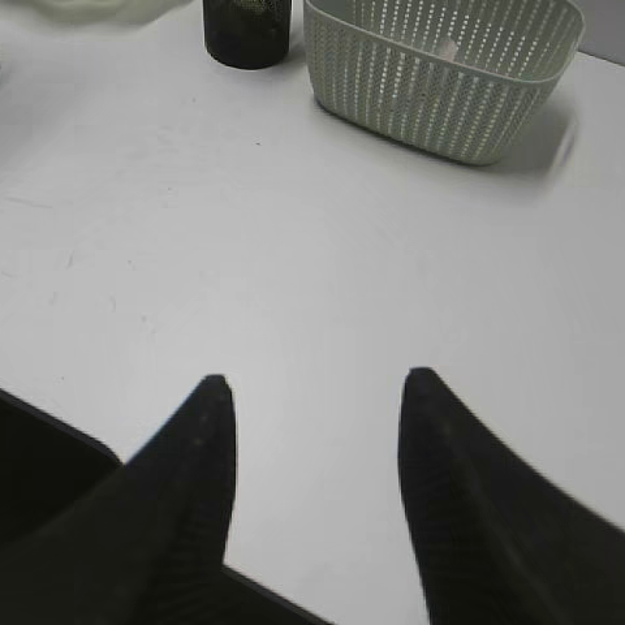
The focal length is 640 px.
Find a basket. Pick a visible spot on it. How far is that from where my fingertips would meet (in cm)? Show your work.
Where the fingertips would meet: pixel (321, 422), depth ~ 12.1 cm
Basket: pixel (442, 65), depth ~ 44.8 cm
Forward = object depth - fingertip depth = 44.8 - 12.1 = 32.7 cm
Right of the fingertips ~ 8.1 cm
Down from the fingertips ~ -18.1 cm
Distance = sqrt(forward**2 + right**2 + down**2) = sqrt(32.7**2 + 8.1**2 + (-18.1)**2) = 38.2 cm
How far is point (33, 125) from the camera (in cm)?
49.7
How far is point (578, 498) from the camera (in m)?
0.35
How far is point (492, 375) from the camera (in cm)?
39.2
